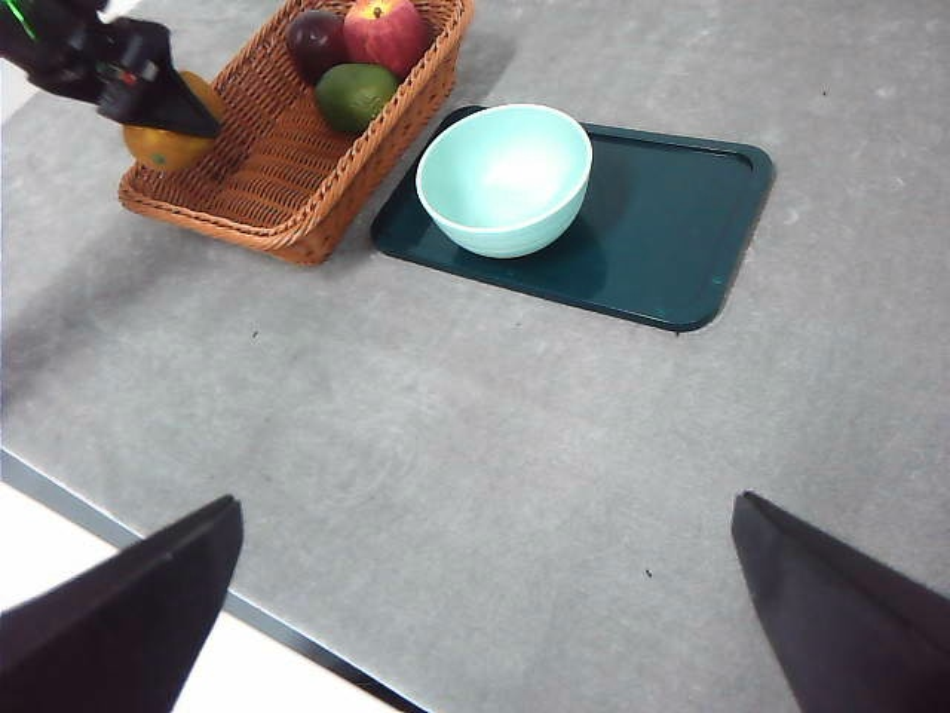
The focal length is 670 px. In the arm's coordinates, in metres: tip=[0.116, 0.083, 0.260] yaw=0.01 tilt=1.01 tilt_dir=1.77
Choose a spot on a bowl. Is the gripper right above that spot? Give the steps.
Bowl: pixel (505, 178)
Spot straight below the gripper: (628, 712)
Offset right in the picture ≈ -0.048 m
Offset up in the picture ≈ 0.352 m
Picture right, in the arm's axes = (cos(yaw), sin(yaw)) = (cos(0.01), sin(0.01)) = (1.000, 0.010)
Picture up, in the arm's axes = (-sin(yaw), cos(yaw)) = (-0.010, 1.000)
Move = offset right · picture right + offset up · picture up = -0.048 · (1.000, 0.010) + 0.352 · (-0.010, 1.000) = (-0.052, 0.352) m
New position = tip + move = (0.116, 0.083) + (-0.052, 0.352) = (0.064, 0.435) m
Length of the move = √((-0.052)² + 0.352²) = 0.356 m
Lined up (within 0.02 m)? 0.356 ≥ 0.02, so no
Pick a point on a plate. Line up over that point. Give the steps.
Plate: pixel (668, 223)
Spot straight below the gripper: (628, 712)
Offset right in the picture ≈ 0.062 m
Offset up in the picture ≈ 0.299 m
Picture right, in the arm's axes = (cos(yaw), sin(yaw)) = (cos(0.01), sin(0.01)) = (1.000, 0.010)
Picture up, in the arm's axes = (-sin(yaw), cos(yaw)) = (-0.010, 1.000)
Move = offset right · picture right + offset up · picture up = 0.062 · (1.000, 0.010) + 0.299 · (-0.010, 1.000) = (0.059, 0.300) m
New position = tip + move = (0.116, 0.083) + (0.059, 0.300) = (0.175, 0.383) m
Length of the move = √(0.059² + 0.300²) = 0.306 m
Lined up already (within 0.02 m)? 0.306 ≥ 0.02, so no
